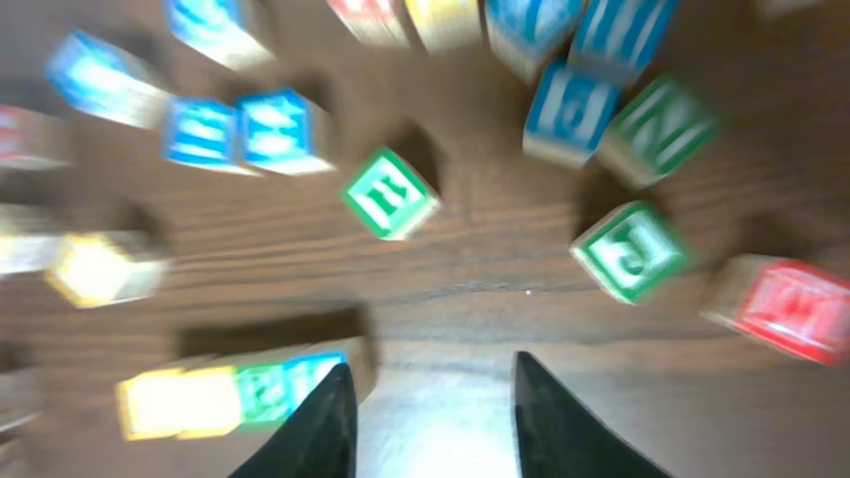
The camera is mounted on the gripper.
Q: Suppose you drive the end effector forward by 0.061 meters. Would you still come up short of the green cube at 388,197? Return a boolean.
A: true
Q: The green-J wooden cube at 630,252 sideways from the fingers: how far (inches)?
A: right 3.2 inches
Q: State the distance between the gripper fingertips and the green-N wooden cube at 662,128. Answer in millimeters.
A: approximately 139 millimeters
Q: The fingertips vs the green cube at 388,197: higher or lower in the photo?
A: lower
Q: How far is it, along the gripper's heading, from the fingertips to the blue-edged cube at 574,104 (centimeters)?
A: approximately 10.6 centimeters
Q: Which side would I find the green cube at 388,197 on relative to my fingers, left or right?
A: left
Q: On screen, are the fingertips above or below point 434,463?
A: above
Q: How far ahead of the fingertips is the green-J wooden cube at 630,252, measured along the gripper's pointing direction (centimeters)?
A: approximately 7.8 centimeters
